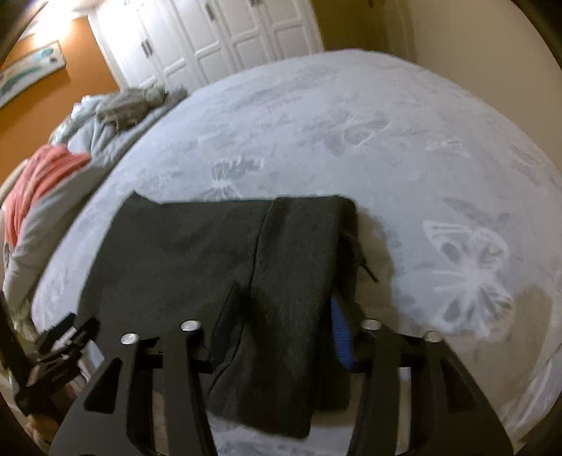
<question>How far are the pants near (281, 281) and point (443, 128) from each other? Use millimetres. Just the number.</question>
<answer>310</answer>
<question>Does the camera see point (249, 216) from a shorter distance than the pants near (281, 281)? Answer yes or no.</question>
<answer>No.</answer>
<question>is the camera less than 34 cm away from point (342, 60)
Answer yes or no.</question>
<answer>No.</answer>
